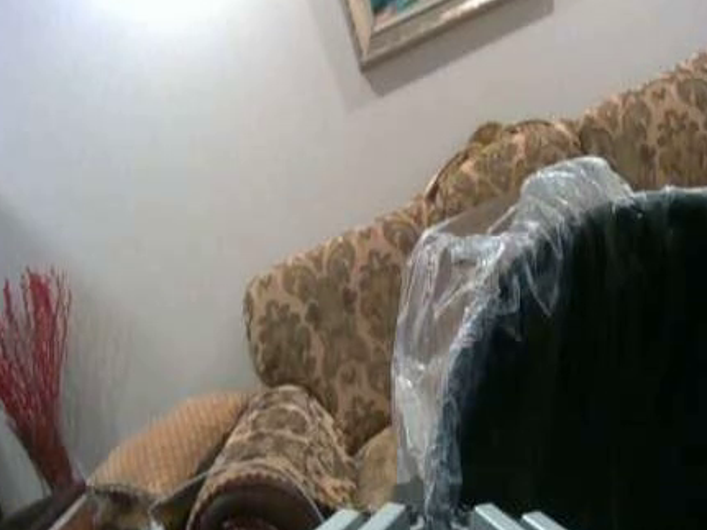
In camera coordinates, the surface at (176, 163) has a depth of 2.14 meters.
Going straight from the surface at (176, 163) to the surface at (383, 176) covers 0.80 meters.
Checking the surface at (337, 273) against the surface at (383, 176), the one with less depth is the surface at (337, 273).
